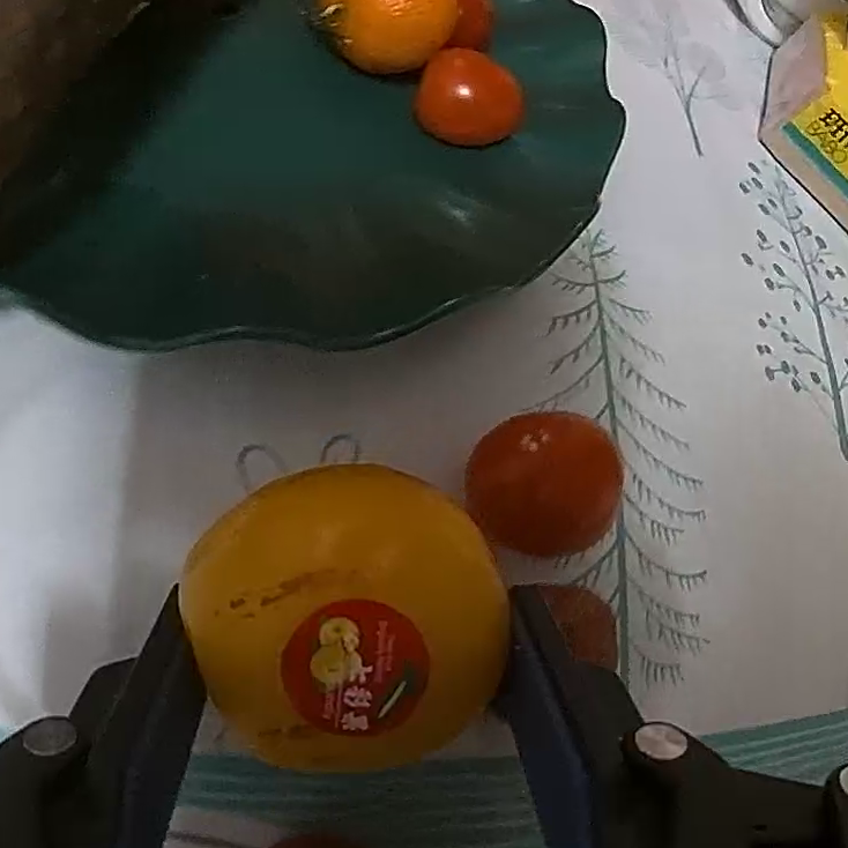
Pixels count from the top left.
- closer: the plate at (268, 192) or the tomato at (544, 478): the tomato
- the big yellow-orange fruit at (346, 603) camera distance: 9.3cm
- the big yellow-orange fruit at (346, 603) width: 4.6cm
